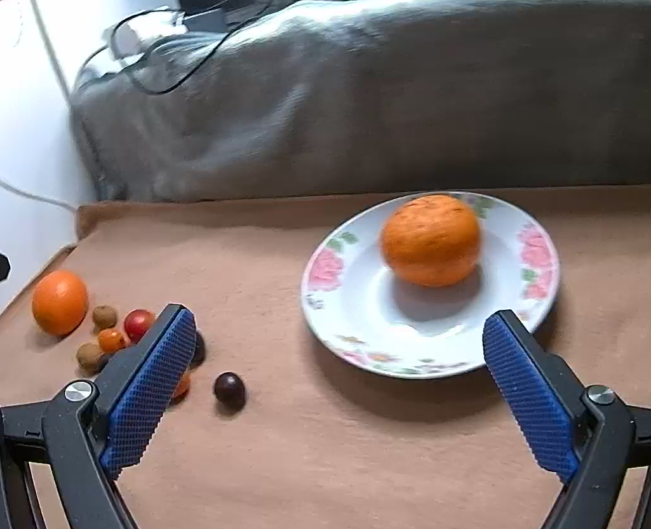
Which is nearest the camera out of the spot at (26, 119) and the spot at (503, 135)? Answer: spot at (503, 135)
the depth at the spot at (271, 171), in inches? Digits only. Answer: 14.6
From the camera, how far is the spot at (239, 133), in inches? Digits only. Answer: 14.3
From this vantage point, how far off is the spot at (503, 441), in inches? Digits only. Answer: 7.2
